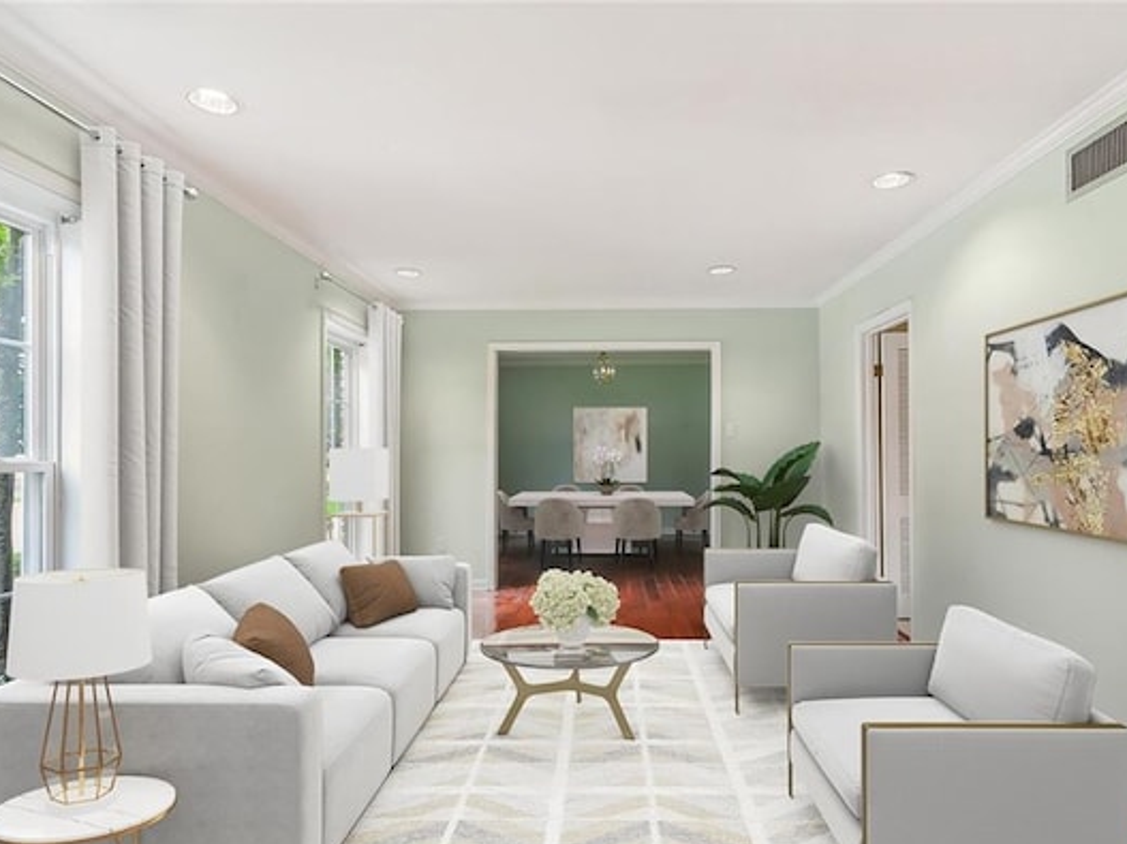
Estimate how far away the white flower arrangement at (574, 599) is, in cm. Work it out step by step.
Edges: (530, 599), (620, 599)
Real size ≈ 40.4 cm
Size in the image = 620 - 530 = 90 px
Focal length ≈ 800 px
Distance from the camera = focal length × real size / size in the image = 800 × 40.4 / 90 = 359.1 cm
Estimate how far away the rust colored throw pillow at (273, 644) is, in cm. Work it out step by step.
Edges: (237, 620), (314, 669)
Real size ≈ 31.3 cm
Size in the image = √((314 - 237)² + (669 - 620)²) = 91 px
Distance from the camera = focal length × real size / size in the image = 800 × 31.3 / 91 = 275.2 cm
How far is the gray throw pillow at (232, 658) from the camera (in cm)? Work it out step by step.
Edges: (181, 670), (296, 679)
Real size ≈ 33.3 cm
Size in the image = √((296 - 181)² + (679 - 670)²) = 115 px
Distance from the camera = focal length × real size / size in the image = 800 × 33.3 / 115 = 231.7 cm
